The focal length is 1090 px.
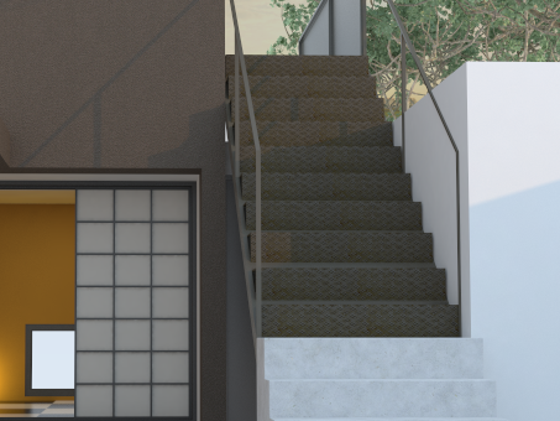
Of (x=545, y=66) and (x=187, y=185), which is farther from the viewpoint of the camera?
(x=187, y=185)

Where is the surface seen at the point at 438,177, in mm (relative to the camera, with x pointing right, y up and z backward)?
(940, 191, -6709)

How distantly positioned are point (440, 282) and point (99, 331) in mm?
3244

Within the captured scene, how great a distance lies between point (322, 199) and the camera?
7202 millimetres

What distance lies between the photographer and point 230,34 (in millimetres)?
20857

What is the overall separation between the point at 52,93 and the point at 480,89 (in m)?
3.31

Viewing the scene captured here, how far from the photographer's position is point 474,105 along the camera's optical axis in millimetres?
6174

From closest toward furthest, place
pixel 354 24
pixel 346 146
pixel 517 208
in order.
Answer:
pixel 517 208
pixel 346 146
pixel 354 24

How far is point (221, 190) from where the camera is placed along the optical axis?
8.09 m

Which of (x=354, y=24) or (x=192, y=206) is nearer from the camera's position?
(x=192, y=206)

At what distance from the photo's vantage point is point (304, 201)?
7.17m

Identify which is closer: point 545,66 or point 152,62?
point 545,66

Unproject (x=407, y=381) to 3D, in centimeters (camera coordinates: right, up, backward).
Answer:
(64, -87, -558)

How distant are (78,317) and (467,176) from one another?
3755 millimetres

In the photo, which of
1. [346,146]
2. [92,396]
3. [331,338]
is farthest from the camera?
[92,396]

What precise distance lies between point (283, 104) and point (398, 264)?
1818 mm

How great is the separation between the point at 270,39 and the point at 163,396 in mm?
13118

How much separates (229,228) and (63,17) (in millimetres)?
2024

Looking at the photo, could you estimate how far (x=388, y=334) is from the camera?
20.2ft

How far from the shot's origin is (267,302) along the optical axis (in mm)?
6305

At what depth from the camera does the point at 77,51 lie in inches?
318

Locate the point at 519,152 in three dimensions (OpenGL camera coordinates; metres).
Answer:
(1.30, 0.31, -6.18)

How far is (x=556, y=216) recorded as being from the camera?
616 cm
